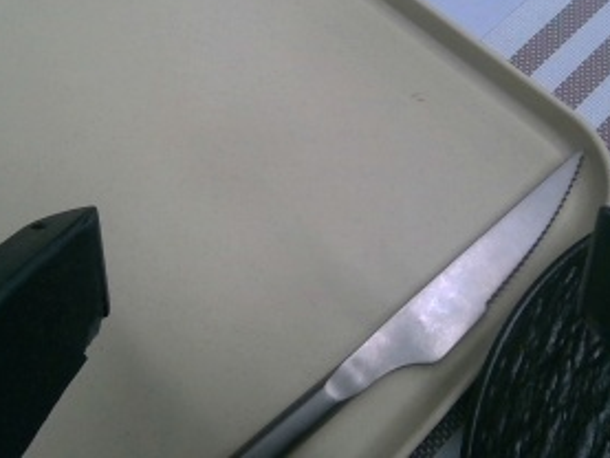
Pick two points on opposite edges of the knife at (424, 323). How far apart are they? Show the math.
Actual size ≈ 2.0 cm
Edge pixels: (407, 304), (448, 350)
Size in pixels = √((448 − 407)² + (350 − 304)²) = 62 px
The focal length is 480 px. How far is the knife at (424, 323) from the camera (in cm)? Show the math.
Depth = focal length × actual size / size in pixels = 480 × 2.0 / 62 = 15.5 cm
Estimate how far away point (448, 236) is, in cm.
18.0
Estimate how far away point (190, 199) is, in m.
0.190
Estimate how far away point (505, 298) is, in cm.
16.8
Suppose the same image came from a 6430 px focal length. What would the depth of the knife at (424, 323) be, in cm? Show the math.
Depth = focal length × actual size / size in pixels = 6430 × 2.0 / 62 = 207.4 cm
